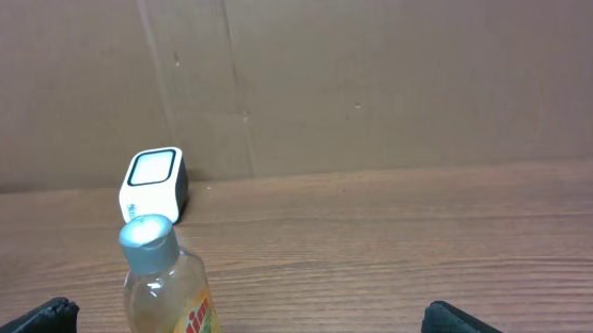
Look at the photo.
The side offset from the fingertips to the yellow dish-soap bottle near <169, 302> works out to 5.5 cm to the left.
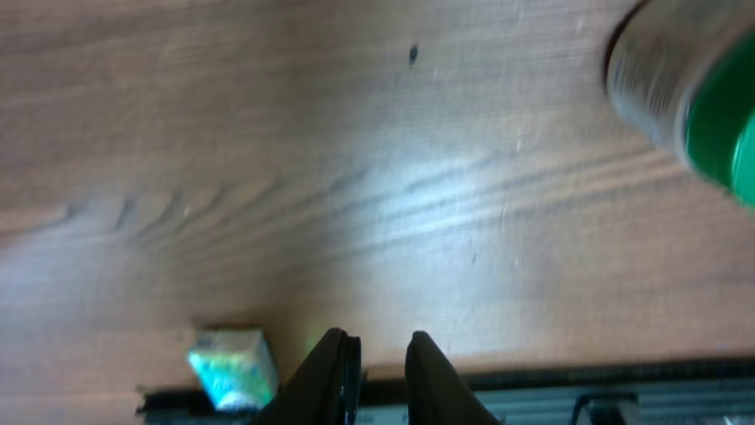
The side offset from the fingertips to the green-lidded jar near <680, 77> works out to 10.8 cm to the right.
